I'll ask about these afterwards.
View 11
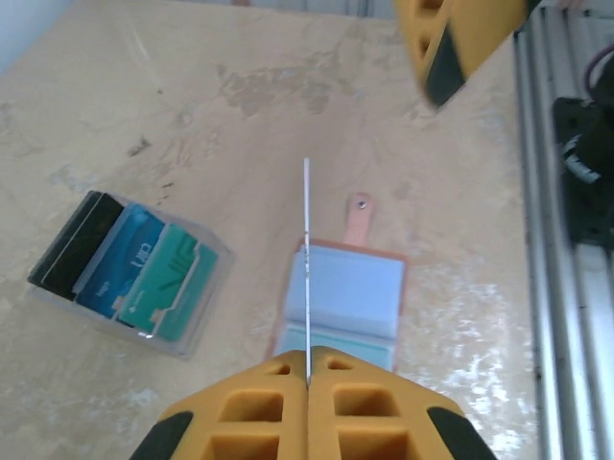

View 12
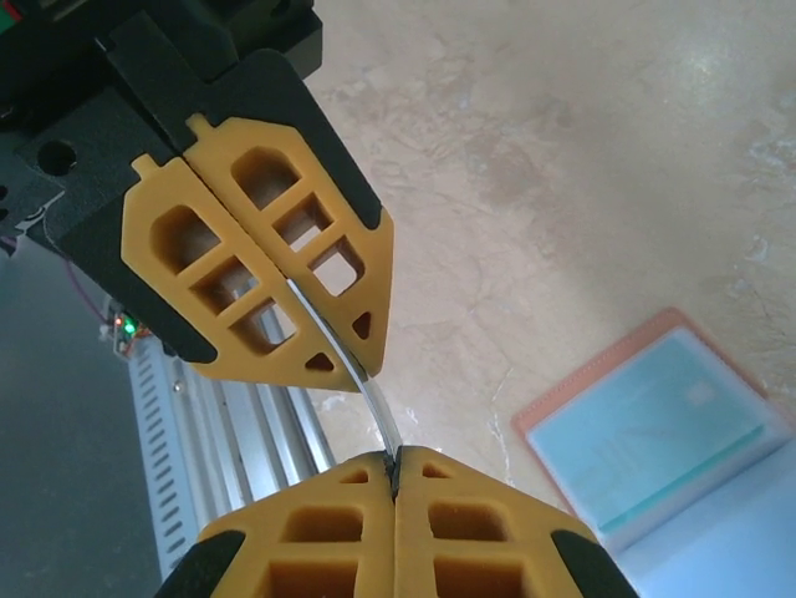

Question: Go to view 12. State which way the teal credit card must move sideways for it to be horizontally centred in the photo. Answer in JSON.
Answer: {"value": "left"}

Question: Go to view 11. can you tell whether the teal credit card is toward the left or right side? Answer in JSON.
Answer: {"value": "left"}

